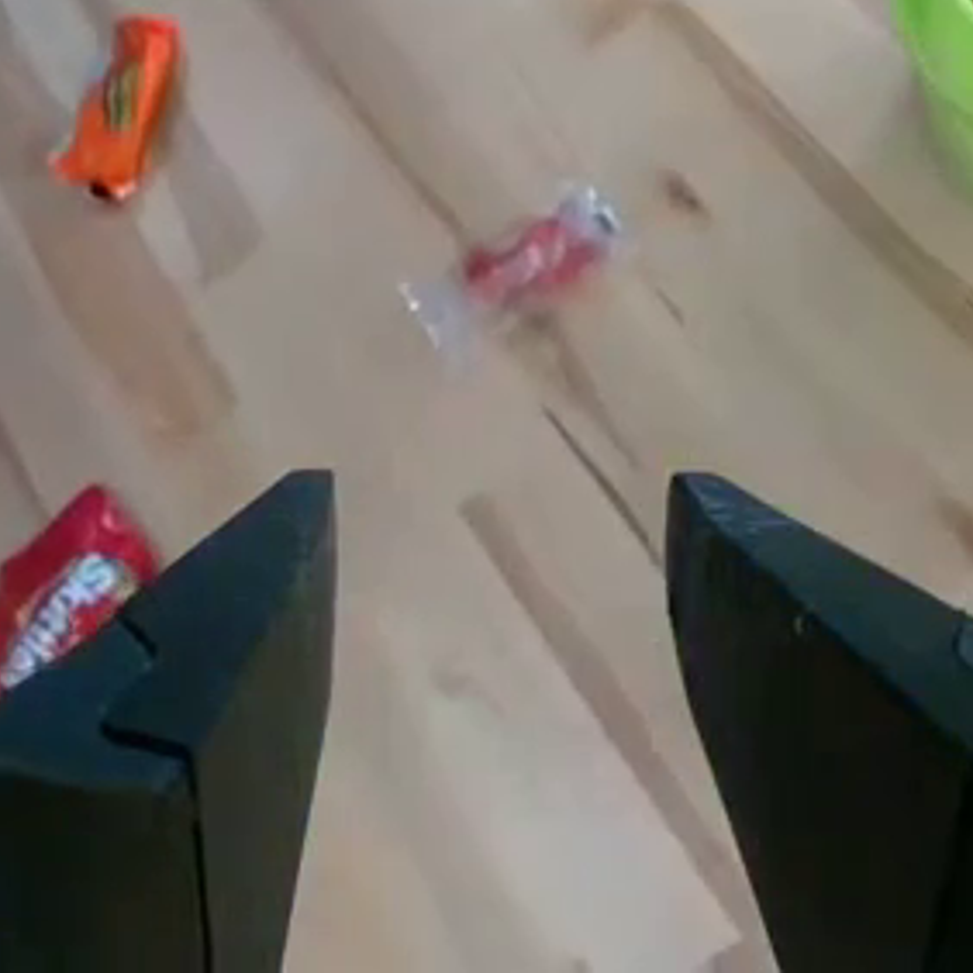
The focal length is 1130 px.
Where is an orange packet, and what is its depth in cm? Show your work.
Pixel: (101, 160)
Endpoints: (86, 187), (168, 23)
Size in the image = sqrt((168 - 86)**2 + (187 - 23)**2) = 183 px
Physical size ~ 7.7 cm
Depth = focal length * physical size / size in the image = 1130 * 7.7 / 183 = 47.5 cm
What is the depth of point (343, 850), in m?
0.36
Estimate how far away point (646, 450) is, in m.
0.37
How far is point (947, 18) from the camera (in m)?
0.28
